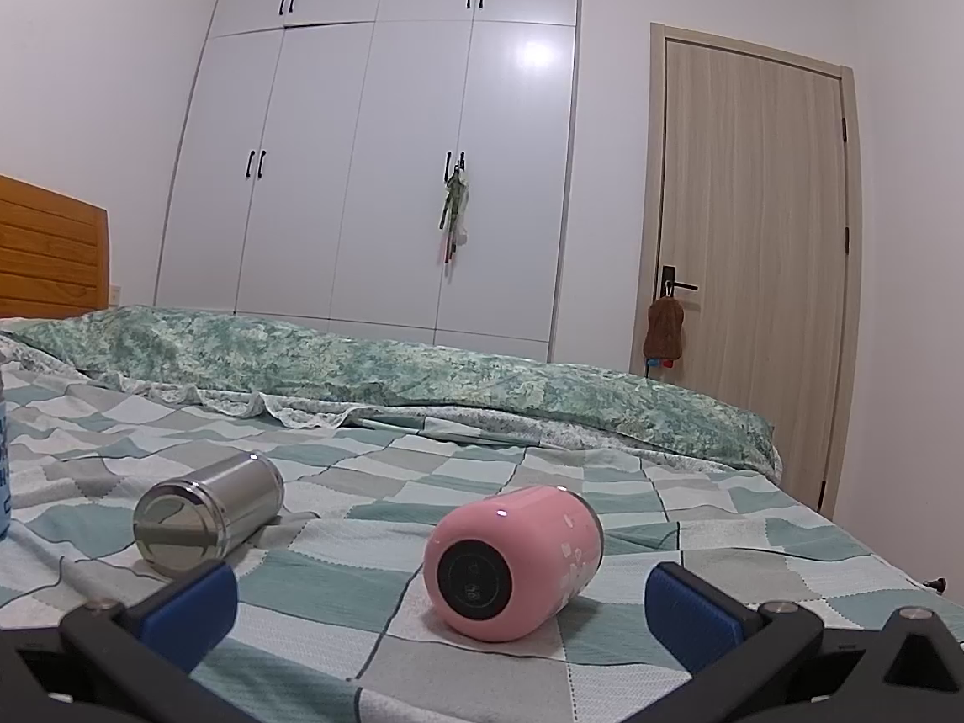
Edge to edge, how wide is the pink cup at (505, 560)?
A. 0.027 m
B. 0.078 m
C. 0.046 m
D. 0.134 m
B
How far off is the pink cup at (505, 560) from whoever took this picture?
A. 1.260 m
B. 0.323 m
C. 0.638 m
B
